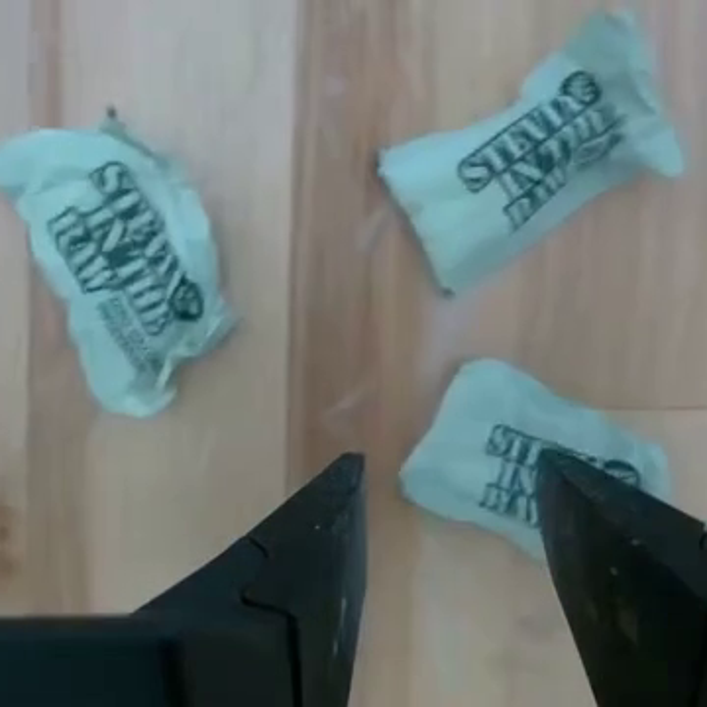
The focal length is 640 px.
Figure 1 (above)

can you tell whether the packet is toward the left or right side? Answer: right
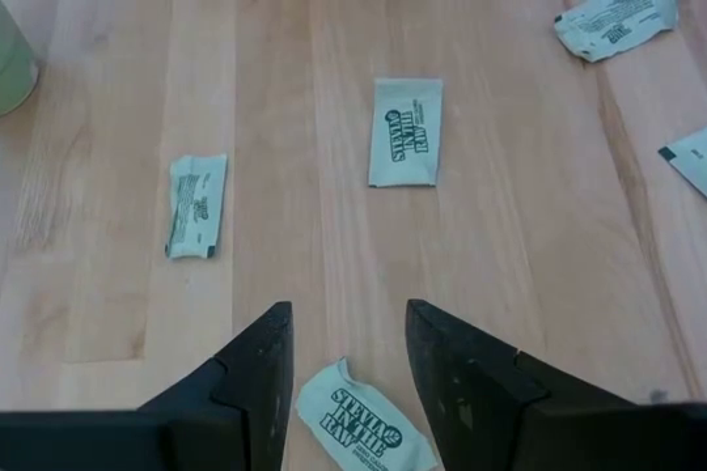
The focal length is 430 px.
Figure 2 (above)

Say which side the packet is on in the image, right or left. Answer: left
